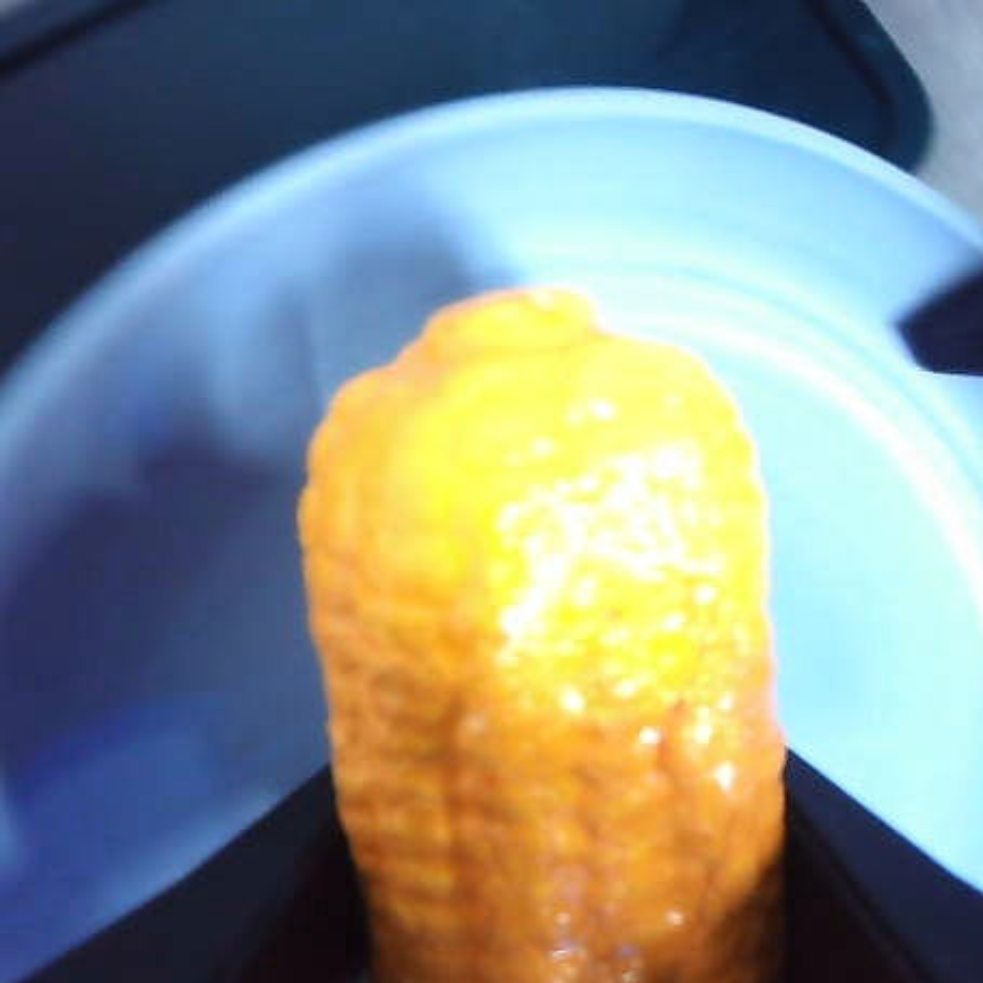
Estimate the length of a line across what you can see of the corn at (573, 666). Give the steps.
True size ≈ 4.2 cm
Edge pixels: (327, 687), (771, 651)
Size in pixels = √((771 - 327)² + (687 - 651)²) = 445 px
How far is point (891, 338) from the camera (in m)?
0.189
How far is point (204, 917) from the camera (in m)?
0.081
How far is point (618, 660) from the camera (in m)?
0.083
